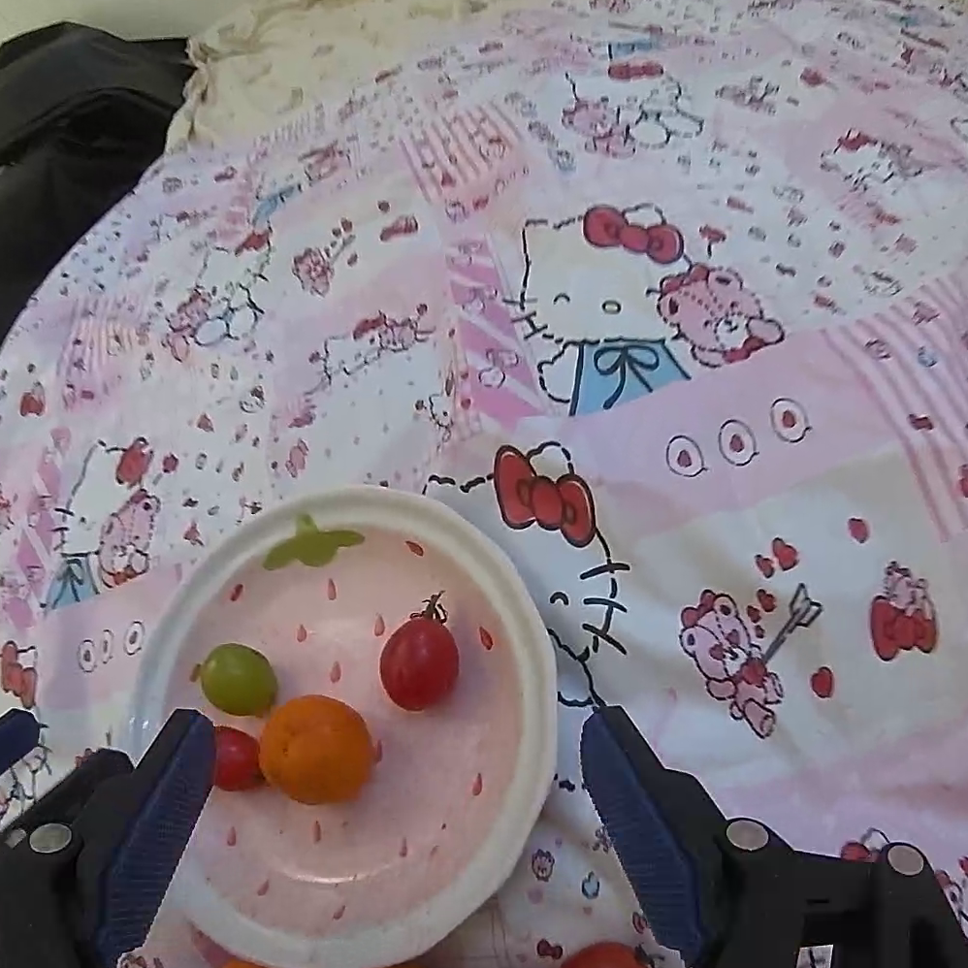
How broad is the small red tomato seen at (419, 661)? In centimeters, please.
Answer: About 2.9 cm
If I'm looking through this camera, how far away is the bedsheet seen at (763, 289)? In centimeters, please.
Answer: About 20.1 cm
